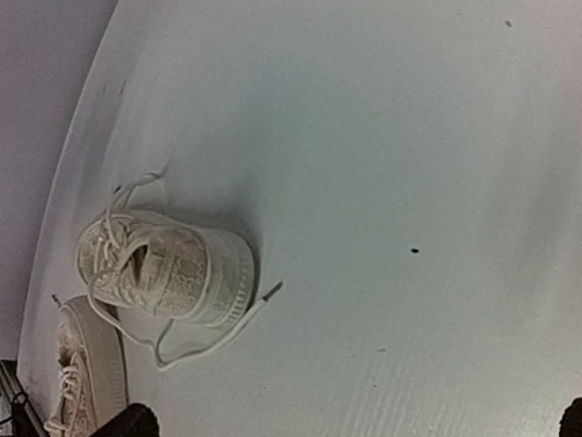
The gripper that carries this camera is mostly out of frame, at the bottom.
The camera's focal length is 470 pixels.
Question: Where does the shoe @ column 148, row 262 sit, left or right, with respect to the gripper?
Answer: Left, I think.

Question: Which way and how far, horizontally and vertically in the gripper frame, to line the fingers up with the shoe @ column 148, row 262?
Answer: Move the gripper 16.4 cm left and 10.5 cm down.

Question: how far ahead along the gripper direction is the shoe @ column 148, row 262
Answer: The shoe @ column 148, row 262: 21.3 cm.

